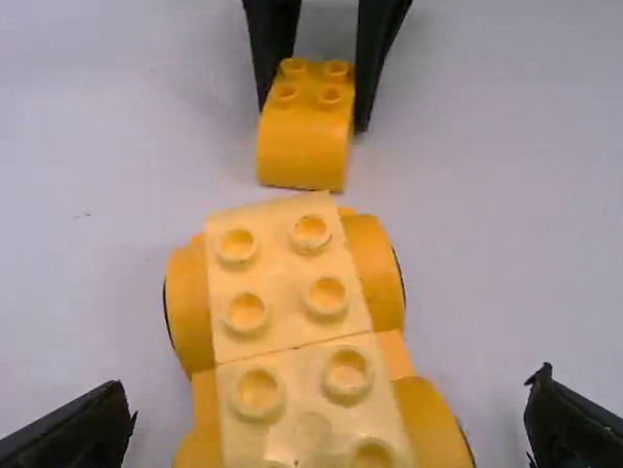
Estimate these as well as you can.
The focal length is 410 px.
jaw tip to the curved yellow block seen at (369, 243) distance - 3.9cm
